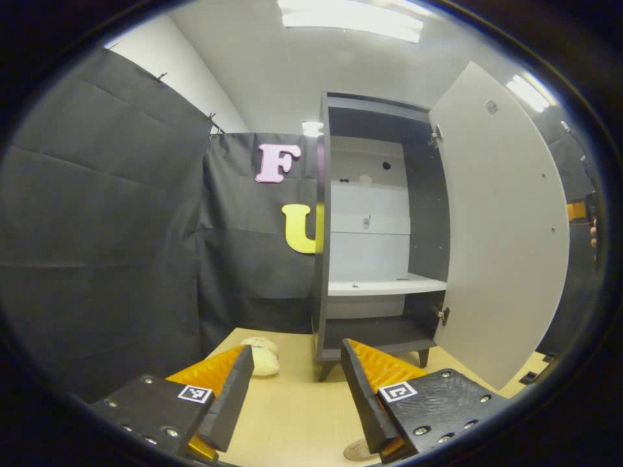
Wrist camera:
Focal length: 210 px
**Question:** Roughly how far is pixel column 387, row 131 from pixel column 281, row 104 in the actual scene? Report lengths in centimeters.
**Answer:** 252.9

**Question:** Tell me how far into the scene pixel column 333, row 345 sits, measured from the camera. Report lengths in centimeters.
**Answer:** 50.6

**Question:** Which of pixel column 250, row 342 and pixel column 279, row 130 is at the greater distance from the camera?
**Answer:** pixel column 279, row 130

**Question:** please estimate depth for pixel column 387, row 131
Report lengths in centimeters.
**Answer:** 68.2

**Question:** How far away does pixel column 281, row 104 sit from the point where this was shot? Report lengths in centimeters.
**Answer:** 243.6

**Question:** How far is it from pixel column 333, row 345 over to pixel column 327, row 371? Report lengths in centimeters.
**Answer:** 9.7

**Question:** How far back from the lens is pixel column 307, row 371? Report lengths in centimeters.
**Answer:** 52.3

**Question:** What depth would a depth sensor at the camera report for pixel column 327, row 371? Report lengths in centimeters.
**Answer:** 47.1

